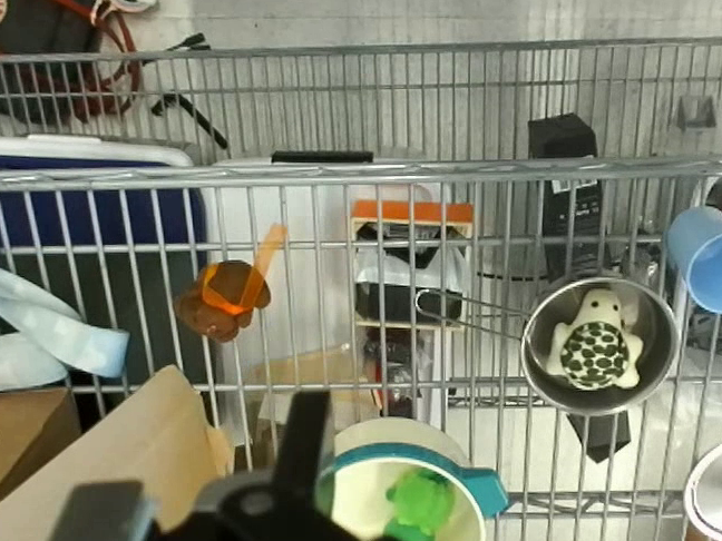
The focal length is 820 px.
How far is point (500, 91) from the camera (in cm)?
114.9
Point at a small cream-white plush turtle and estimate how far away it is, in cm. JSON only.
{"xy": [596, 353], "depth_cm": 54.7}
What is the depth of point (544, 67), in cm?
115.1
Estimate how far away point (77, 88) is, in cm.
115.1
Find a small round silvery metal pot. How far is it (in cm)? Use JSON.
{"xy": [655, 348], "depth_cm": 55.4}
